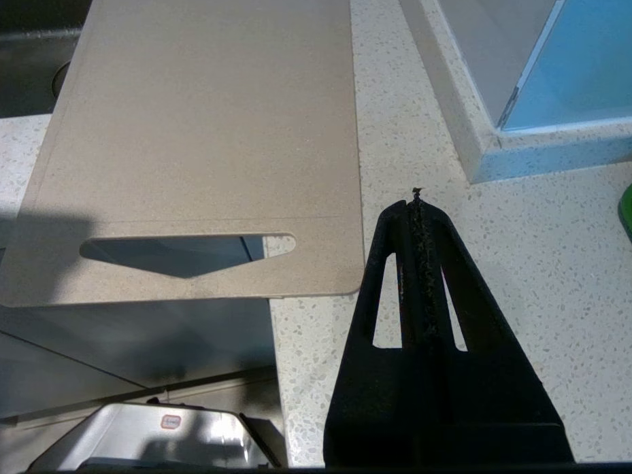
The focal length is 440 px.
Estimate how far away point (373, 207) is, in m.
0.348
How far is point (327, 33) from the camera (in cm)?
43.7
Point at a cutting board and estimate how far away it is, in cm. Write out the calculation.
Position in the image: (201, 139)
Edges: (41, 146), (356, 134)
Span in pixels = sqrt((356 - 41)**2 + (146 - 134)**2) = 315 px
Real span ~ 25.9 cm
Depth = focal length * real span / span in pixels = 440 * 25.9 / 315 = 36.2 cm
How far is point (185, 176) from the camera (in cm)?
34.9
